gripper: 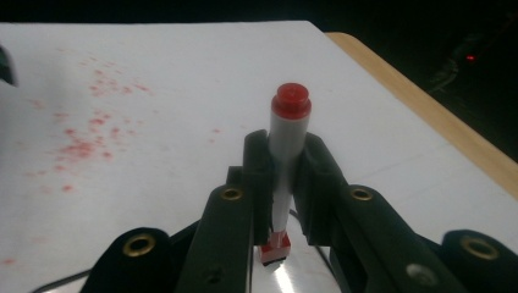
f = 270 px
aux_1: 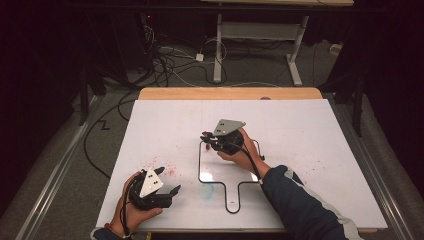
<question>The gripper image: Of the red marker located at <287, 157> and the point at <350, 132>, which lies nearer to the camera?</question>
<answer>red marker located at <287, 157></answer>
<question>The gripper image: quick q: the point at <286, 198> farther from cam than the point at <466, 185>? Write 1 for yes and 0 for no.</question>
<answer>0</answer>
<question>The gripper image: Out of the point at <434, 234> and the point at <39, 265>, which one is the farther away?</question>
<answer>point at <434, 234></answer>
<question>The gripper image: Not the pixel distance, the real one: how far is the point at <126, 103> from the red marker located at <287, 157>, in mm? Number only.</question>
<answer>186</answer>
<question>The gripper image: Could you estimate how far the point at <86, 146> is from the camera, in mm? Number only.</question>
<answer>187</answer>
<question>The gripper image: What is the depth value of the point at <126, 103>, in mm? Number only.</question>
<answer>224</answer>
